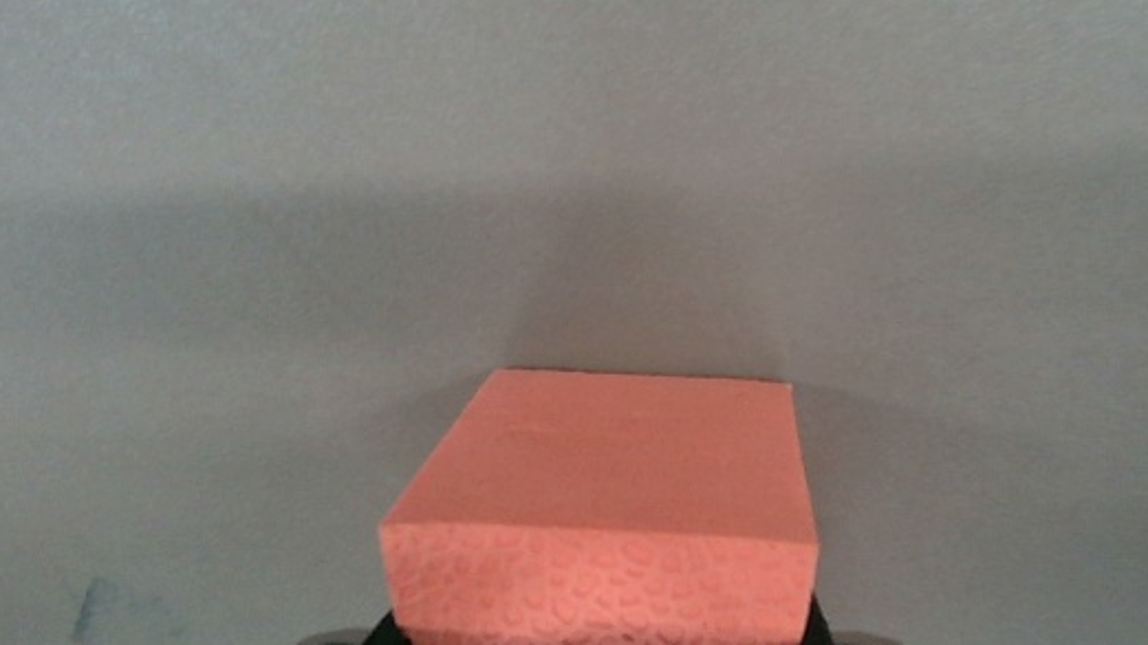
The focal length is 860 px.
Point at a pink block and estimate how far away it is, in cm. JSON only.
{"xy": [602, 549], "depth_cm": 11.7}
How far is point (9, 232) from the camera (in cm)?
17.4
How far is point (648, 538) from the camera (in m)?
0.116
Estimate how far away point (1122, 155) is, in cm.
15.5
